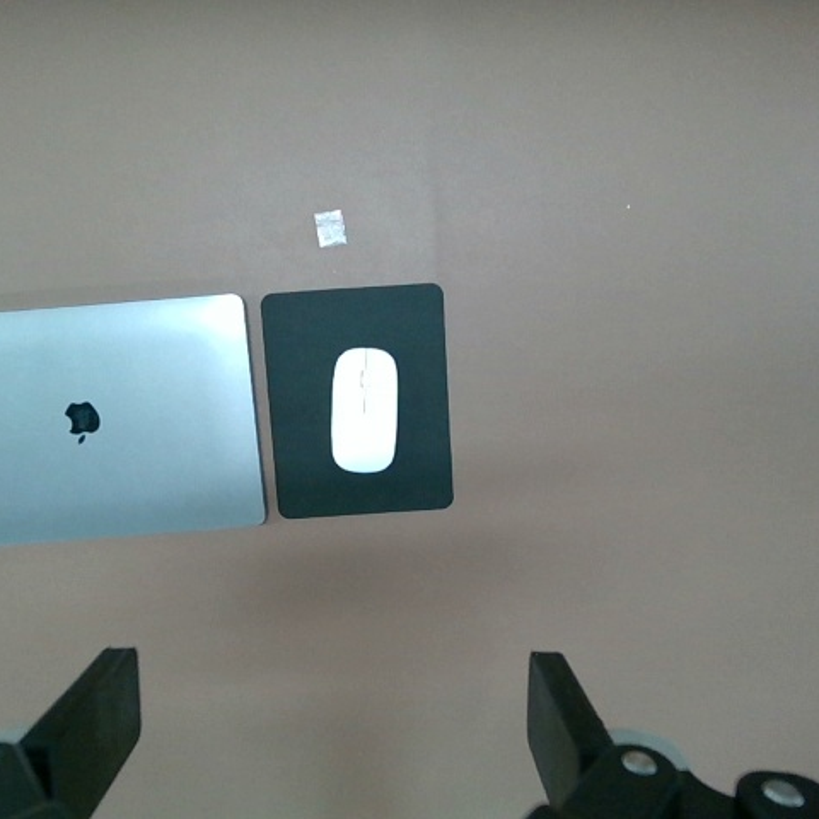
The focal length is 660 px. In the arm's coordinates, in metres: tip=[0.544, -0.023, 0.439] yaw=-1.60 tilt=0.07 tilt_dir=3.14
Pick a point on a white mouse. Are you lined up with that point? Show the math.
White mouse: at (365, 374)
Where the gripper would land: (365, 408)
Gap right in the image ≈ 0.001 m
Gap up in the image ≈ 0.031 m
Image right, in the arm's axes = (cos(yaw), sin(yaw)) = (cos(-1.60), sin(-1.60)) = (-0.029, -1.000)
Image up, in the arm's axes = (-sin(yaw), cos(yaw)) = (1.000, -0.029)
Move = gap right × image right + gap up × image up = 0.001 × (-0.029, -1.000) + 0.031 × (1.000, -0.029) = (0.031, -0.002) m
New position = tip + move = (0.544, -0.023) + (0.031, -0.002) = (0.575, -0.025) m
Distance to move = √(0.031² + (-0.002)²) = 0.031 m
Lined up (within 0.02 m)? 0.031 ≥ 0.02, so no
